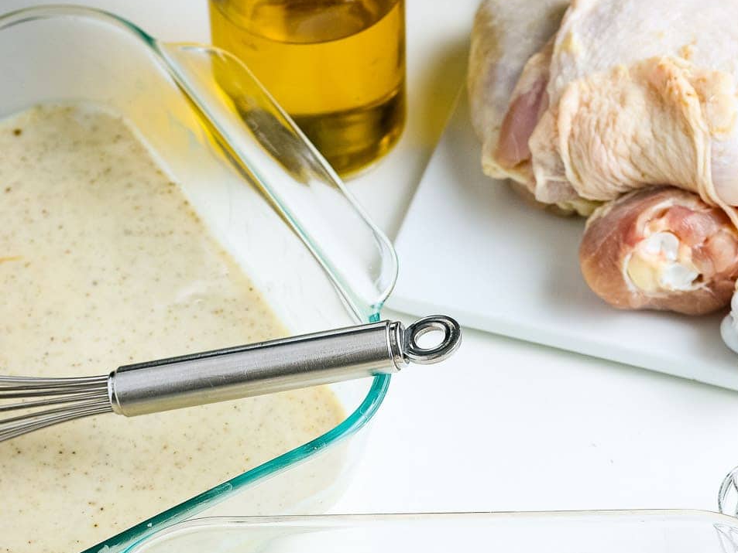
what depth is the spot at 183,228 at 85.8 cm
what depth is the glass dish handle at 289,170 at 82.8 cm
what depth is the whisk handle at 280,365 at 69.7 cm
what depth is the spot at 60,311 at 82.7 cm
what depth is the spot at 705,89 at 80.5 cm
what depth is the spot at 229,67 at 84.1 cm
